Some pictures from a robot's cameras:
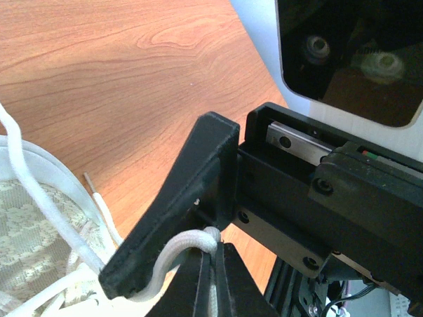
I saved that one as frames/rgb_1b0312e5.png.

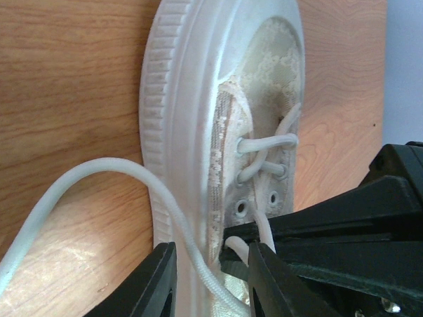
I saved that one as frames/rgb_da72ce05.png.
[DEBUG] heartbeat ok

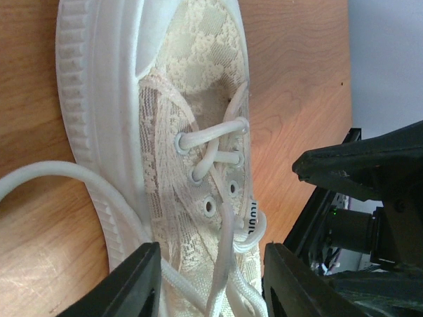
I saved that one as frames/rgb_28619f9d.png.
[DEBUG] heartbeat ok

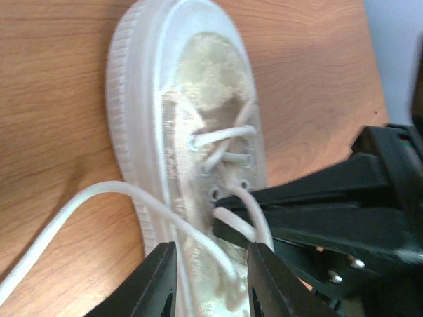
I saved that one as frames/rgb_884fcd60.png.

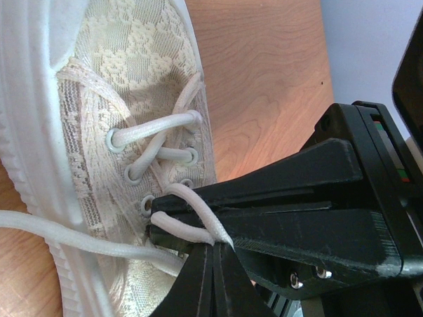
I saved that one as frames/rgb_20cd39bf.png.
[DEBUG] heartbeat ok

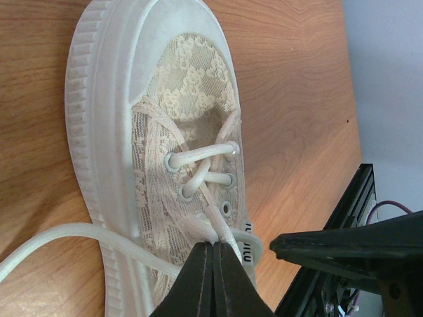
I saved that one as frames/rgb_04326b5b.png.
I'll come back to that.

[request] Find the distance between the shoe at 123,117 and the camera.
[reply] 11.0 centimeters
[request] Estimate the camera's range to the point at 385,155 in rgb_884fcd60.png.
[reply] 12.6 centimeters
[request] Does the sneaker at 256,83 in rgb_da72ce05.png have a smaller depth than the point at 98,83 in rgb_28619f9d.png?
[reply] No
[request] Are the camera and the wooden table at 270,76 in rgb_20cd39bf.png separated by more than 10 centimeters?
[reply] Yes
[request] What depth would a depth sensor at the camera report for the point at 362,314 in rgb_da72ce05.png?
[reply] 11.1 centimeters
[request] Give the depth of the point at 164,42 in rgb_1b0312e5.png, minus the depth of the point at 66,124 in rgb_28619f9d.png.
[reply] 22.5 centimeters
